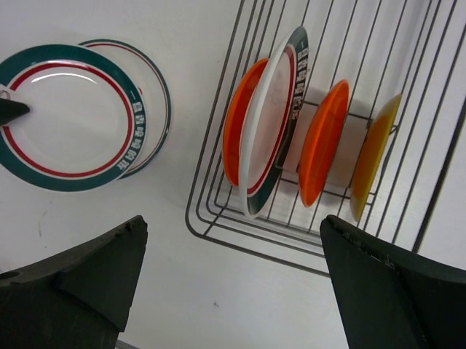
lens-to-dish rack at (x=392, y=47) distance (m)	0.389
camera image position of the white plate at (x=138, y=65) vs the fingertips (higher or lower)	higher
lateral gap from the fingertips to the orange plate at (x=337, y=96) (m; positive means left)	-0.109
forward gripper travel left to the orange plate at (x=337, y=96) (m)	0.179
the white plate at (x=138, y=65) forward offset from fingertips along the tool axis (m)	0.315
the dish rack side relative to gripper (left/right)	right
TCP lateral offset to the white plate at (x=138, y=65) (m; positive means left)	+0.137
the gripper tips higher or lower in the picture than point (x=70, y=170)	lower
